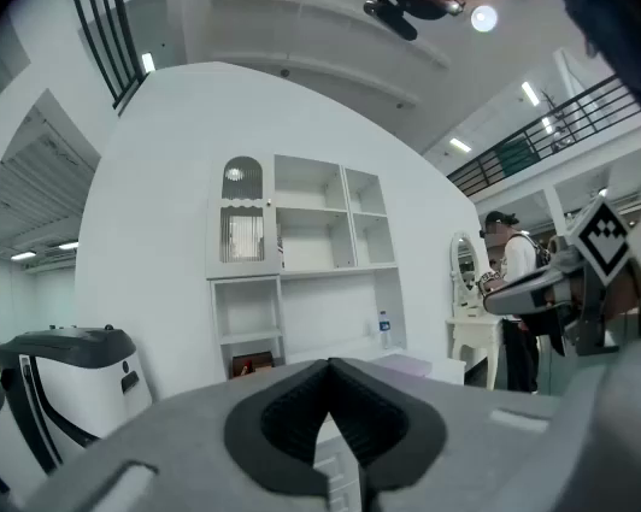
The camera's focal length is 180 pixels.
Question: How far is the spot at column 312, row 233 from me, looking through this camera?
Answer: It's 1142mm away.

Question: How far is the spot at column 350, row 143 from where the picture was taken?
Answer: Around 1477mm.

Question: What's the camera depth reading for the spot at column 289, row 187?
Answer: Its depth is about 1149mm.

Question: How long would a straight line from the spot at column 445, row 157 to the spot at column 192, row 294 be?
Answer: About 5640mm.

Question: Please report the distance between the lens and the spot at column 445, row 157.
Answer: I'd estimate 3864mm.

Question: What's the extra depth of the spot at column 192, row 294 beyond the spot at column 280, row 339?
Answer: by 149mm

